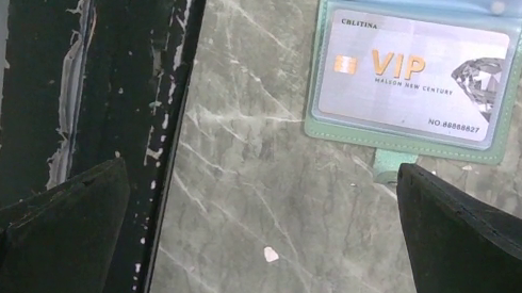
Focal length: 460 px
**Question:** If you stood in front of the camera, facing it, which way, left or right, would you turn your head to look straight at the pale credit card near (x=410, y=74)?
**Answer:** Left.

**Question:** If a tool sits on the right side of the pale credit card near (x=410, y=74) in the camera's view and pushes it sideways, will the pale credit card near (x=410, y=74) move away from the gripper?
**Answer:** No.

